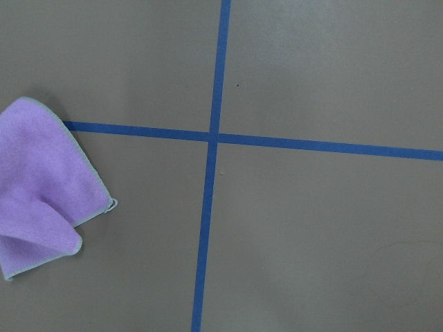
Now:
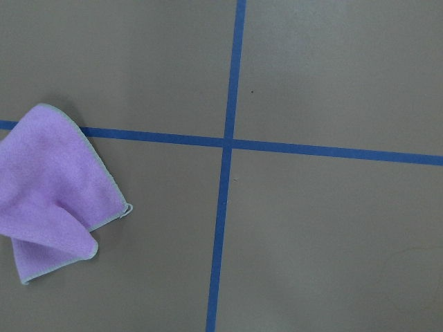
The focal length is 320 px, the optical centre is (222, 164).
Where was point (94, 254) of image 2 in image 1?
[78, 250]
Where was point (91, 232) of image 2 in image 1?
[75, 227]
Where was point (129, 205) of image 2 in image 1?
[114, 200]
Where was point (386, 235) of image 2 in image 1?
[372, 230]
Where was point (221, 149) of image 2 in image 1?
[206, 143]
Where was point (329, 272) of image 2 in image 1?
[315, 267]
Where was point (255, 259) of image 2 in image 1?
[240, 254]
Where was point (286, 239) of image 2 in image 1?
[272, 234]
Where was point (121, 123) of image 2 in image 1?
[105, 117]
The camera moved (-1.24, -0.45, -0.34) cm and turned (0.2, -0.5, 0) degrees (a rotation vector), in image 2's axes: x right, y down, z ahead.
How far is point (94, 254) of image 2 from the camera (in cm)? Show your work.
In image 1: (78, 250)
Lens distortion: small
With the camera's turn undone = (78, 250) rotated by (-0.2, 0.5, 0) degrees = (81, 251)
Parallax in x = 81 - 94 = -13 px
Pixels from centre = 81 - 222 = -141 px
Depth = (focal length × move right - pixels from centre × move ahead) / parallax = (320 × (-1.24) - (-141) × (-0.34)) / (-13) = (-396.8 - 47.94) / (-13) = -444.74 / (-13) = 34.2 cm
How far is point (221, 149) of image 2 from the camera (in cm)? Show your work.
In image 1: (206, 143)
Lens distortion: small
With the camera's turn undone = (206, 143) rotated by (-0.2, 0.5, 0) degrees = (209, 144)
Parallax in x = 209 - 221 = -12 px
Pixels from centre = 209 - 222 = -13 px
Depth = (focal length × move right - pixels from centre × move ahead) / parallax = (320 × (-1.24) - (-13) × (-0.34)) / (-12) = (-396.8 - 4.42) / (-12) = -401.22 / (-12) = 33.4 cm
